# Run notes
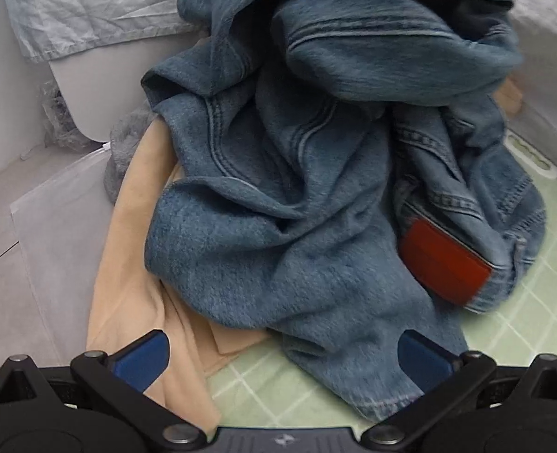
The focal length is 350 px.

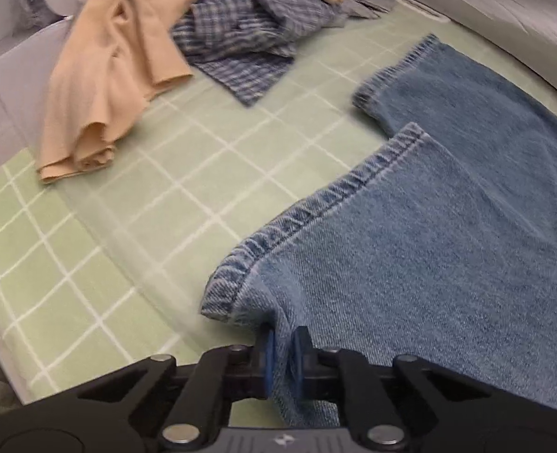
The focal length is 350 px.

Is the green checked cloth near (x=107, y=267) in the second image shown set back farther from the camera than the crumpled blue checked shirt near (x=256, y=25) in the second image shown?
Nope

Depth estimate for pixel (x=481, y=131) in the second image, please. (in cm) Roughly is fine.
Around 28 centimeters

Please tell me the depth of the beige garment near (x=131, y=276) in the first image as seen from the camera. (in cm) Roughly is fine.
Around 21 centimeters

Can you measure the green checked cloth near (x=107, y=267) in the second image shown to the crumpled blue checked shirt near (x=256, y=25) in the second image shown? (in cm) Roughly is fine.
Around 24 centimeters

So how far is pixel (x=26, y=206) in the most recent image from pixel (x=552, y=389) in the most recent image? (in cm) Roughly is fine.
Around 38 centimeters

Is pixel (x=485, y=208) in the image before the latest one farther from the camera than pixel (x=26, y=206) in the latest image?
Yep

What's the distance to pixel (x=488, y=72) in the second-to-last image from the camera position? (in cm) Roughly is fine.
Around 16 centimeters

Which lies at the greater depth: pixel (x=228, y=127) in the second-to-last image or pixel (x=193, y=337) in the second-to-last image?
Pixel (x=228, y=127) in the second-to-last image

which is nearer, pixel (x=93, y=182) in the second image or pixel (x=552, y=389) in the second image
Pixel (x=552, y=389) in the second image

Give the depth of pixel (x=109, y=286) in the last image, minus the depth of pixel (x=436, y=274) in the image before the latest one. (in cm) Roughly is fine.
-4 centimeters

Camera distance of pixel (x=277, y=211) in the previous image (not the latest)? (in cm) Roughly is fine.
Around 18 centimeters

